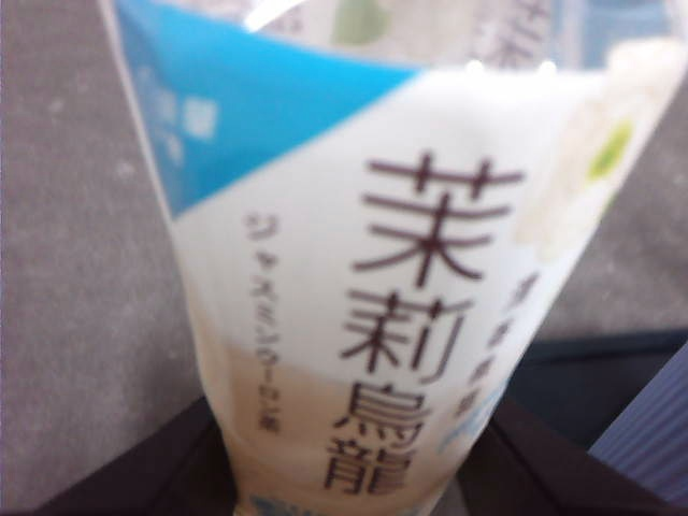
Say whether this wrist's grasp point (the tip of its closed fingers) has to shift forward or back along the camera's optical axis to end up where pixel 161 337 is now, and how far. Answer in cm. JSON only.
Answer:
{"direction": "forward", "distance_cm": 10.2}

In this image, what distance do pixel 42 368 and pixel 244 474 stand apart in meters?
0.161

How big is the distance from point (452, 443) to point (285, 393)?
1.13 inches

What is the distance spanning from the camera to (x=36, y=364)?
0.677ft

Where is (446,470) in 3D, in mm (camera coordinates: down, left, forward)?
(36, -16, 83)

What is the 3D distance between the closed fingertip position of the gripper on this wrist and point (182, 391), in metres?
0.116

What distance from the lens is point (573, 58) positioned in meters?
0.062

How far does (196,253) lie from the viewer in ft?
0.200

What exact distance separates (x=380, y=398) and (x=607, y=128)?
0.134 feet

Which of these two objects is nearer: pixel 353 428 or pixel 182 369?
pixel 353 428

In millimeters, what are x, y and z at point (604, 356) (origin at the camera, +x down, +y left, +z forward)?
(52, -134, 260)

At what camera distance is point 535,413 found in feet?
0.746

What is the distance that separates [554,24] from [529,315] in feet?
0.125

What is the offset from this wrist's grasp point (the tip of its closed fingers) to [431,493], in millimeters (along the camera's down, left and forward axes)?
(12, -13, -35)

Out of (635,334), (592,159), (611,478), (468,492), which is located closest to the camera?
(592,159)

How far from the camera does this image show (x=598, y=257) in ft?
1.055

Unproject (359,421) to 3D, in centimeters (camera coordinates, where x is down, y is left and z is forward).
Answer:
(2.2, -0.1, 6.7)

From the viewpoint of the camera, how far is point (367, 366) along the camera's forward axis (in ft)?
0.197

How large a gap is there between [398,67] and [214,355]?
5.0 cm

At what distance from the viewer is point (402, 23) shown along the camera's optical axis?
0.063 metres

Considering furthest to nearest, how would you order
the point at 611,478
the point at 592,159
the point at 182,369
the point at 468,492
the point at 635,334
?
1. the point at 635,334
2. the point at 182,369
3. the point at 468,492
4. the point at 611,478
5. the point at 592,159

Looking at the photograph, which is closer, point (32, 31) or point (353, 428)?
point (353, 428)

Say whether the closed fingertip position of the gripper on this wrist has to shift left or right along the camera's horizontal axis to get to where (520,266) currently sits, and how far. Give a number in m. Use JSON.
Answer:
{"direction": "right", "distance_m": 0.018}

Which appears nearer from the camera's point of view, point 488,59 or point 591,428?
point 488,59

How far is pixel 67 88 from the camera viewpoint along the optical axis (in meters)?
0.347

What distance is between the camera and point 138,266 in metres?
0.251
